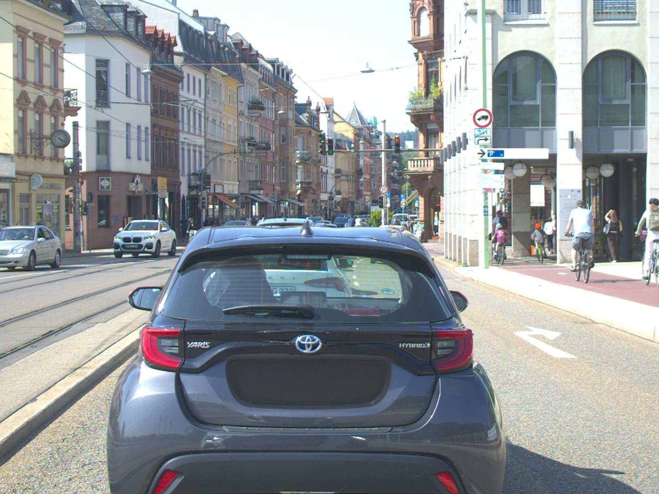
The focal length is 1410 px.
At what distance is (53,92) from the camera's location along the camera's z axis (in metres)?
70.2

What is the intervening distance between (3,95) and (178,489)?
2475 inches

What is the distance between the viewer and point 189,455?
5845 mm

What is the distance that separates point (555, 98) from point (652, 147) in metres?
3.43

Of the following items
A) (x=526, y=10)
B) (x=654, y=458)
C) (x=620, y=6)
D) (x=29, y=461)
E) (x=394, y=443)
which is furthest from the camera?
(x=526, y=10)

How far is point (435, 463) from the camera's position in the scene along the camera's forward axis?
19.2 ft

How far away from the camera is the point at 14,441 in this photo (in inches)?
355

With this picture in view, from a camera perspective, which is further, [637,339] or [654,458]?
[637,339]

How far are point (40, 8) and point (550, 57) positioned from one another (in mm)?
31879

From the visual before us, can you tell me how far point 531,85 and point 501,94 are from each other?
3.85ft

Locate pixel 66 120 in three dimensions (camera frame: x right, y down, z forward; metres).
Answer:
(-13.67, -6.54, 73.02)

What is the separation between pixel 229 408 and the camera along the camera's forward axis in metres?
5.92

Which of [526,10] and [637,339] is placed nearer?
[637,339]

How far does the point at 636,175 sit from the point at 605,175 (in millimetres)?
1828

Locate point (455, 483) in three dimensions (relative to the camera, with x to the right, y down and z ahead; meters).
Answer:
(0.53, 0.99, 5.93)

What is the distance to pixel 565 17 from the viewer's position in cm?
4479

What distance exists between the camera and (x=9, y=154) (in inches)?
2532

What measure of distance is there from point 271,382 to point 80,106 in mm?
70401

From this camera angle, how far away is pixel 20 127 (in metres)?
66.5

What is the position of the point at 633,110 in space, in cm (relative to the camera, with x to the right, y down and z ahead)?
(969, -431, 4505)

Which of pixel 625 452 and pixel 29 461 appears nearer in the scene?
pixel 29 461

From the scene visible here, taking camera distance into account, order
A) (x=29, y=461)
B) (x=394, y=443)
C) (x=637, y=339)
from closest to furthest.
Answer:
1. (x=394, y=443)
2. (x=29, y=461)
3. (x=637, y=339)

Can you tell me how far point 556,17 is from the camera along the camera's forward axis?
148 ft
